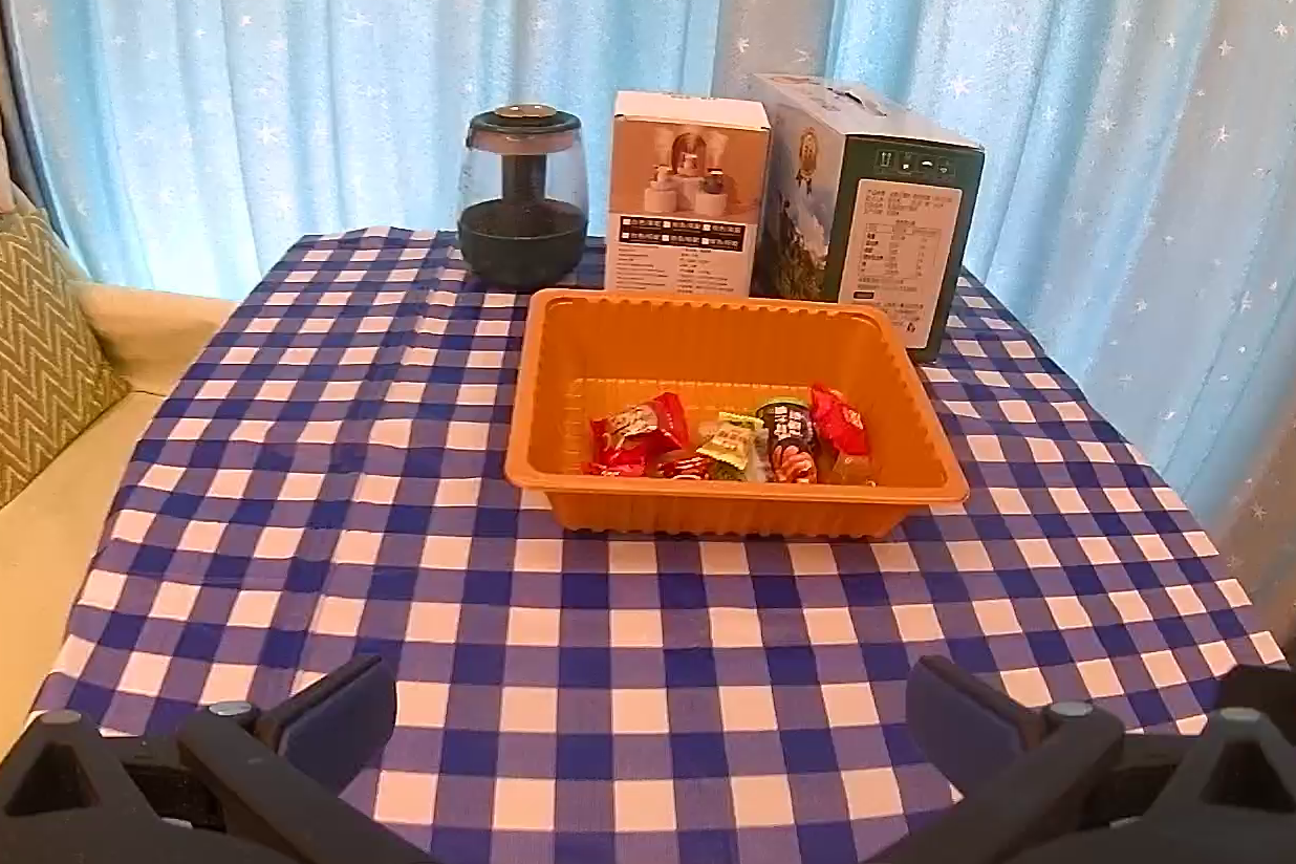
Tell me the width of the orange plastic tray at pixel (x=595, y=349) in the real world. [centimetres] about 27.5 cm
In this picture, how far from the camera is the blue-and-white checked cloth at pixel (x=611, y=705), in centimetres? about 38.9 cm
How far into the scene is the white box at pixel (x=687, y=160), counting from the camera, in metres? about 0.632 m
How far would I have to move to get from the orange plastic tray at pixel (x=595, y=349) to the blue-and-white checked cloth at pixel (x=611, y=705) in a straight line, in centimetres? about 29.5 cm
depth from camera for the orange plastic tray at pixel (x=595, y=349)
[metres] about 0.592 m
